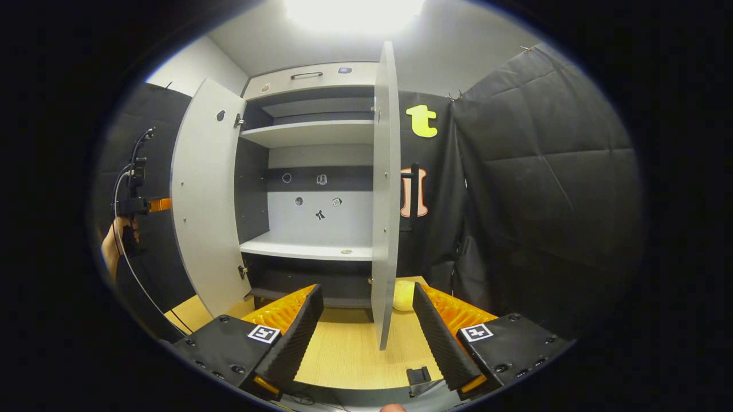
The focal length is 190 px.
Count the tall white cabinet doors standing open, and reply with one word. Two
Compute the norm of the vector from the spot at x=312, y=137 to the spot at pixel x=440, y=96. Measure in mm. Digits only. 1089
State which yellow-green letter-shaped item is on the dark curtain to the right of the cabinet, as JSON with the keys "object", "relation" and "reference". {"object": "yellow-green letter t", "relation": "on", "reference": "dark curtain"}
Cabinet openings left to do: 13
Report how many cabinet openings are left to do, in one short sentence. There are 13 cabinet openings left to do.
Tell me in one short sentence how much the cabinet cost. I can't tell the cabinet's price from a photo.
